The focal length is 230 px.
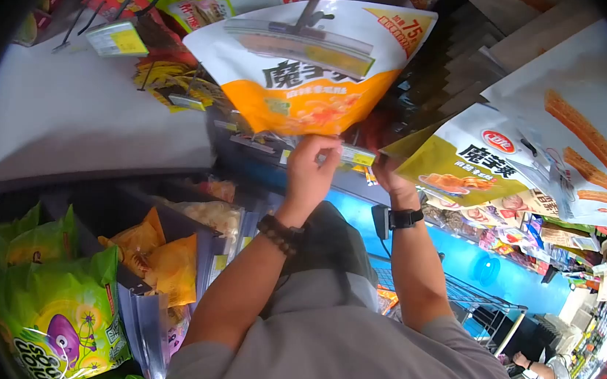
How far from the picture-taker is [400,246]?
40.8cm

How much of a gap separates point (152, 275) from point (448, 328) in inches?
19.70

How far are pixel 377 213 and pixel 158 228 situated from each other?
18.40 inches

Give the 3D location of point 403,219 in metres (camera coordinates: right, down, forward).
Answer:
(0.193, 0.056, 0.406)

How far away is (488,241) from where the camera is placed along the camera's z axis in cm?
110.4

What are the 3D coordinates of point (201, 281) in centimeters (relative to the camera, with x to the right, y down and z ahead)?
(-23.1, 20.1, 43.8)

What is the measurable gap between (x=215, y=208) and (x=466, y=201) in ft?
1.982

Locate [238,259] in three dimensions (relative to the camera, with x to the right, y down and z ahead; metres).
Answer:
(-0.112, 0.119, 0.366)

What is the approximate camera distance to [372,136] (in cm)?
37.5

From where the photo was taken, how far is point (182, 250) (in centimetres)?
36.7

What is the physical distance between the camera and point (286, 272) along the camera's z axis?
53.0 cm

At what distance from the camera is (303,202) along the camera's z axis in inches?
15.05

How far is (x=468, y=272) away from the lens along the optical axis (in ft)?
4.594

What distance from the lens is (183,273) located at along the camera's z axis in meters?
0.366

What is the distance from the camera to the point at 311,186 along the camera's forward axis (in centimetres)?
37.8
